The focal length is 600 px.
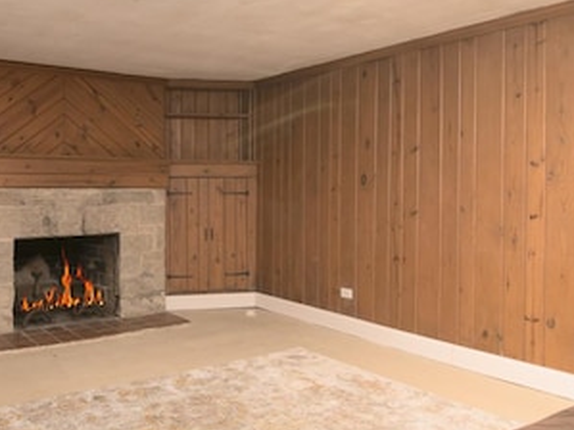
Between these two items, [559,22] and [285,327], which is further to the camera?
[285,327]

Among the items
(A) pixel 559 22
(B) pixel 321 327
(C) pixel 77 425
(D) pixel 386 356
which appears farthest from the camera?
(B) pixel 321 327

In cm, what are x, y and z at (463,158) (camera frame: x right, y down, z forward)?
(120, -39, 441)

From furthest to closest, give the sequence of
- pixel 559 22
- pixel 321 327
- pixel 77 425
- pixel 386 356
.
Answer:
pixel 321 327, pixel 386 356, pixel 559 22, pixel 77 425

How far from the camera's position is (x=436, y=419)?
3361 millimetres

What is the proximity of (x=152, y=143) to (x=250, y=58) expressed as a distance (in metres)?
1.42

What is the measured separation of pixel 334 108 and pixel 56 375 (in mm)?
3199

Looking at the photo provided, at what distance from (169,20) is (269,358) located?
2.45 m

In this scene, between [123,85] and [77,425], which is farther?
[123,85]

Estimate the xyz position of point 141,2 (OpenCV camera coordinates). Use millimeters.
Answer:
(-872, -1259, 3490)

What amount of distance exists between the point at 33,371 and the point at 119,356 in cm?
64

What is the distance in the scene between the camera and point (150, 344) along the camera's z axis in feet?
15.3

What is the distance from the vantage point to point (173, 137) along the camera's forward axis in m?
6.19

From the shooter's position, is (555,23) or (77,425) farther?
(555,23)

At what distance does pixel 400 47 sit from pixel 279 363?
2519mm

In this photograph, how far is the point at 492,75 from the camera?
4233mm

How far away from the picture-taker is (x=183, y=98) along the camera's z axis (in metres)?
6.23

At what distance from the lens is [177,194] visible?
6.05m

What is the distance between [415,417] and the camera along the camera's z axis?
3372 mm

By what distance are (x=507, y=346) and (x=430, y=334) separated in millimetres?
597

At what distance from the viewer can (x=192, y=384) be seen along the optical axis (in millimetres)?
3723

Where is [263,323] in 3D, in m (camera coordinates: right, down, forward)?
(-0.23, 0.99, 5.50)

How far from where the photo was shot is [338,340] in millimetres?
4984
